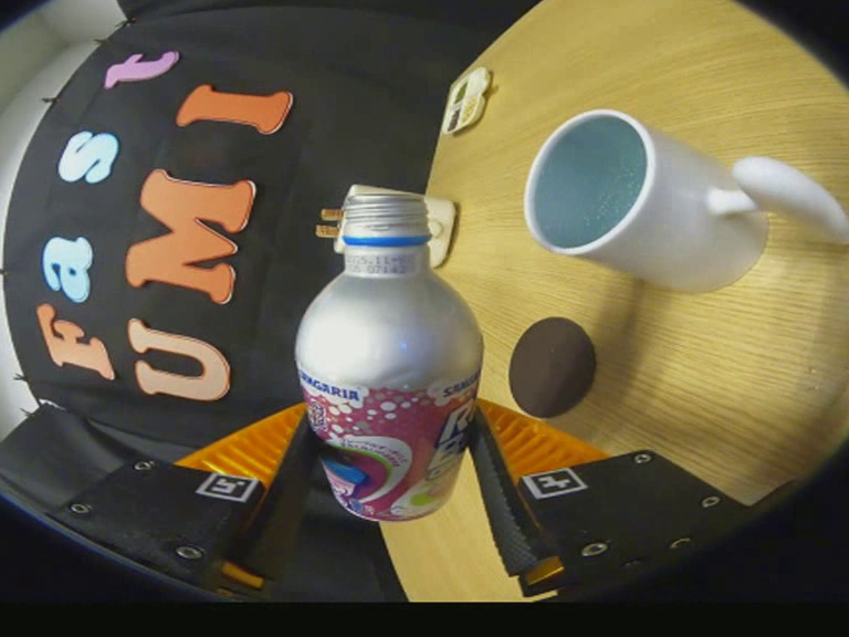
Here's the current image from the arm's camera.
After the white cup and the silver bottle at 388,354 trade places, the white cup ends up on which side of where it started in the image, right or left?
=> left
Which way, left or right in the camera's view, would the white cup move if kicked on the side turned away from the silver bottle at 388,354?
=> left
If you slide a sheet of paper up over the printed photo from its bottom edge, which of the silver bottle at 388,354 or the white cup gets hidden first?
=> the silver bottle
